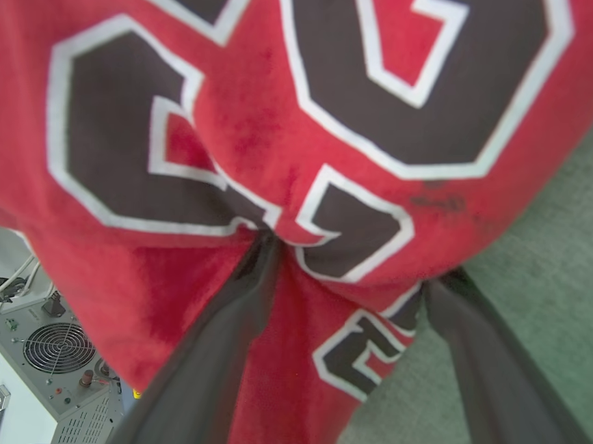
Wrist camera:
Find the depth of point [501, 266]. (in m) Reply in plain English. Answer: Point [501, 266] has a depth from the camera of 0.071m.
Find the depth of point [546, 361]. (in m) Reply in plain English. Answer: Point [546, 361] has a depth from the camera of 0.070m.
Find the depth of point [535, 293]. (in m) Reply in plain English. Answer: Point [535, 293] has a depth from the camera of 0.067m.
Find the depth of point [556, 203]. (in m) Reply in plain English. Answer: Point [556, 203] has a depth from the camera of 0.061m.
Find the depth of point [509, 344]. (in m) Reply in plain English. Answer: Point [509, 344] has a depth from the camera of 0.063m.
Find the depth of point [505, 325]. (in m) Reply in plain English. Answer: Point [505, 325] has a depth from the camera of 0.067m.
